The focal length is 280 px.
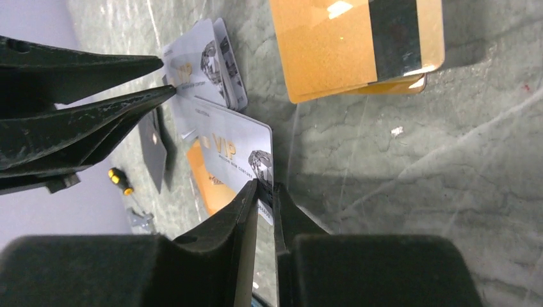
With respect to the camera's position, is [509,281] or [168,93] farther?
[168,93]

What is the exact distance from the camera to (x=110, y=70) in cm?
18.0

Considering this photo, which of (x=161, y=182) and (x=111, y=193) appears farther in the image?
(x=111, y=193)

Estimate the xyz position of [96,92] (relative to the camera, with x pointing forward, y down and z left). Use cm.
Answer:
(20.2, -4.4, 13.2)

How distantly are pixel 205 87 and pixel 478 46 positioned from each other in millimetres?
138

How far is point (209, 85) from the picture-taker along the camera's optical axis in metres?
0.167

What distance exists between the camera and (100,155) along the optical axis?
0.648ft

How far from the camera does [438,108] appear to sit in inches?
3.32

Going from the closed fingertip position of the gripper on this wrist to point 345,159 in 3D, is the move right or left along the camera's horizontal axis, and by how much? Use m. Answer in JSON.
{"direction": "right", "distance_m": 0.035}

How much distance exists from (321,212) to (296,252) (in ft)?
0.352

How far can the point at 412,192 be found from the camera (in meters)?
0.097

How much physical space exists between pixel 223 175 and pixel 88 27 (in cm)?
47.7

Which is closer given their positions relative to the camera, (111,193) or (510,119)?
(510,119)

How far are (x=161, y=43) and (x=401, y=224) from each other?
0.234 metres

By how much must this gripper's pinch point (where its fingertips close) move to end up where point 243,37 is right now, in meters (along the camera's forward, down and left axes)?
(0.001, -0.081, 0.012)

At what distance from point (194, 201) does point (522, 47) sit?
26.2 cm

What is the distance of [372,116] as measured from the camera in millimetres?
102

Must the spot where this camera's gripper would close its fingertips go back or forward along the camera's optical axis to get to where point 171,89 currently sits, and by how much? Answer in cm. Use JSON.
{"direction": "forward", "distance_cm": 4.9}

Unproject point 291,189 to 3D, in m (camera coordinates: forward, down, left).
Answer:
(0.150, 0.020, -0.008)

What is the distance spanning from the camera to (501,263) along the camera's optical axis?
0.267 feet

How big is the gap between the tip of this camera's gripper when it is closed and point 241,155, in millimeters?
24

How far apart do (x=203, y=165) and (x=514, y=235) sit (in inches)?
7.86

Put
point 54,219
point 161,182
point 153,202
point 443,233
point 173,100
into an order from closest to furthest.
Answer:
point 443,233
point 173,100
point 161,182
point 153,202
point 54,219

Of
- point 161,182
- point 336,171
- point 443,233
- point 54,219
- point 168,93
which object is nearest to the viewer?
point 443,233

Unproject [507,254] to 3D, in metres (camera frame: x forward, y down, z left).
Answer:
(0.080, 0.030, -0.067)

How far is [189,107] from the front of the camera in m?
0.197

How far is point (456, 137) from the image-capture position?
82 mm
